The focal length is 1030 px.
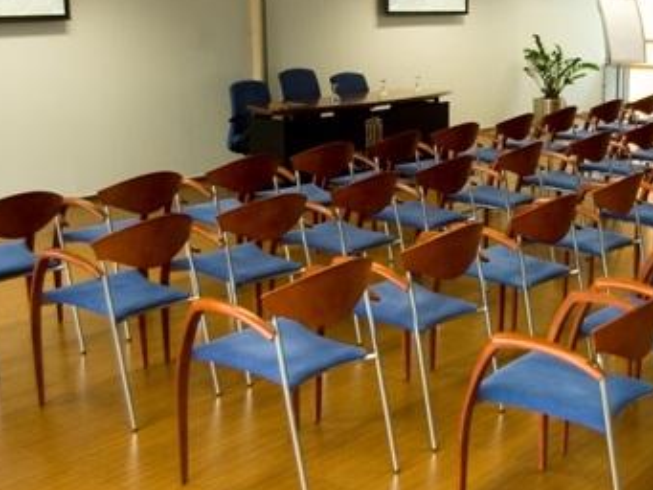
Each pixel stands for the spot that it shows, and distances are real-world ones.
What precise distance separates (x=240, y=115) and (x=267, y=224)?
190 inches

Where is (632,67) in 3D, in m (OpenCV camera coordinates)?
(4.85, -2.81, 15.85)

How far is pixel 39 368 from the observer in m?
4.66

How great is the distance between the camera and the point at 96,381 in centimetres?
493

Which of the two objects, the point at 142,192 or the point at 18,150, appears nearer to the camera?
the point at 142,192

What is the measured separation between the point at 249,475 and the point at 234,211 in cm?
122

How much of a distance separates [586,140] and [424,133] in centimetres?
330

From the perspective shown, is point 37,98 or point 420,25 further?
point 420,25

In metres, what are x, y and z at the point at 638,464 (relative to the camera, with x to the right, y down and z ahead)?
(1.20, 0.85, 3.90)

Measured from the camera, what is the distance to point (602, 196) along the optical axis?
525 cm

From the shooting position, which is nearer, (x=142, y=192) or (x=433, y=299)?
(x=433, y=299)

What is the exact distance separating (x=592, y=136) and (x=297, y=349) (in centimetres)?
424

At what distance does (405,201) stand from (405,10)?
5.96 m

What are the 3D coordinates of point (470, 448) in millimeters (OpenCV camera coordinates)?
(574, 814, 4089)

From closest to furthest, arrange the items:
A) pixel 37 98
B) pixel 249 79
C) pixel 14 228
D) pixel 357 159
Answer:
pixel 14 228
pixel 357 159
pixel 37 98
pixel 249 79

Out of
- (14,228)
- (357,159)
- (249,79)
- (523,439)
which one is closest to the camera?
(523,439)

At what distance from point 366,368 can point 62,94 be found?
5295 millimetres

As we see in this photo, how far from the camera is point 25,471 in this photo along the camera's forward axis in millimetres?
4040

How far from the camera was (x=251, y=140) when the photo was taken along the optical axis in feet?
30.2

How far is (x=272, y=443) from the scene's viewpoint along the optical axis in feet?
13.8

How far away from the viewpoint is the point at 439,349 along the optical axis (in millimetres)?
5260

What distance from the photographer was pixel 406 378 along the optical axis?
16.0 ft

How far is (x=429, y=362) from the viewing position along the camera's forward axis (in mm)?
5052
